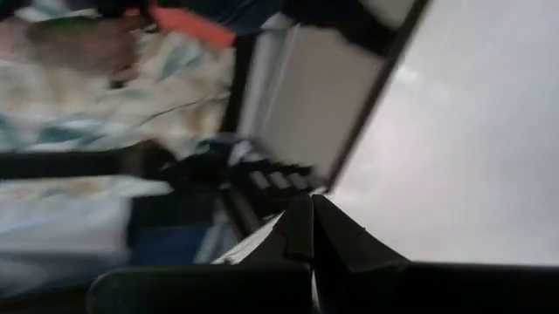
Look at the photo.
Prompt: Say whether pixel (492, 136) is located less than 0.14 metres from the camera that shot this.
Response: no

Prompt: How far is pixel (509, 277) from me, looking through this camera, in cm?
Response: 3.4 centimetres

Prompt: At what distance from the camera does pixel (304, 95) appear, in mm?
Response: 376 millimetres

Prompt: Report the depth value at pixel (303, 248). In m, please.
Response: 0.065 metres

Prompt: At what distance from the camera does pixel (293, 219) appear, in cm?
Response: 8.1 centimetres

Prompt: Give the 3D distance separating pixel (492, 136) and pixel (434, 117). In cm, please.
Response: 4.4 centimetres

